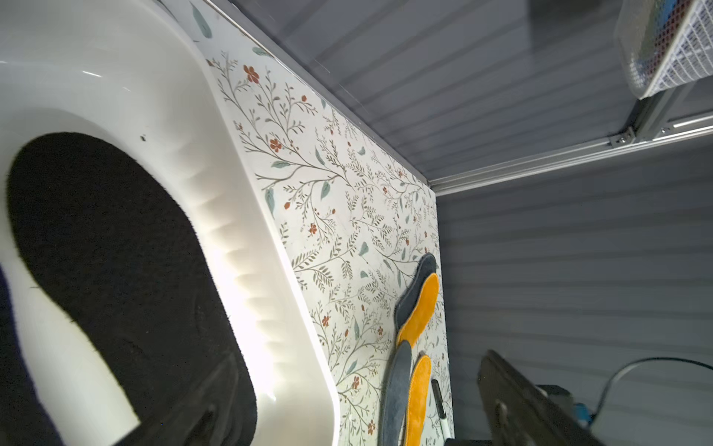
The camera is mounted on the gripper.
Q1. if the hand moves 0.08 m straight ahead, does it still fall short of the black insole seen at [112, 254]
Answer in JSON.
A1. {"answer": false}

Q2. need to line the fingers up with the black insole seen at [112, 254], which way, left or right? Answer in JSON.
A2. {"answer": "left"}

